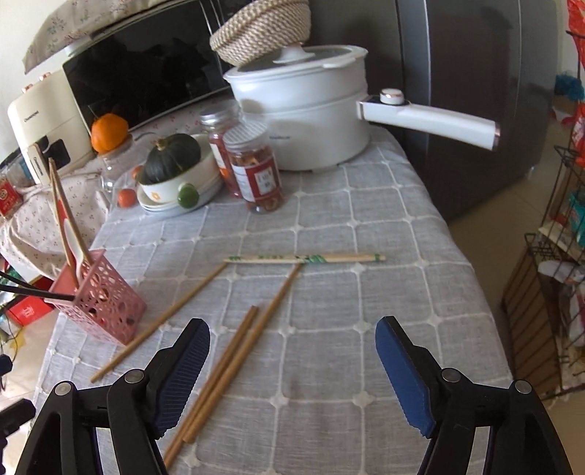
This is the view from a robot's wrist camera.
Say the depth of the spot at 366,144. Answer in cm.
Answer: 43.6 centimetres
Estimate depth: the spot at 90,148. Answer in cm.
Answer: 53.7 centimetres
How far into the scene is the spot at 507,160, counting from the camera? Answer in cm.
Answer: 67.4 centimetres
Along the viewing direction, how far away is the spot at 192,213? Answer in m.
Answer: 0.410 metres
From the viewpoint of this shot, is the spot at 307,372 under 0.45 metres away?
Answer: Yes
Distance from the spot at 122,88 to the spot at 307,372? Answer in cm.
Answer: 64.1 centimetres
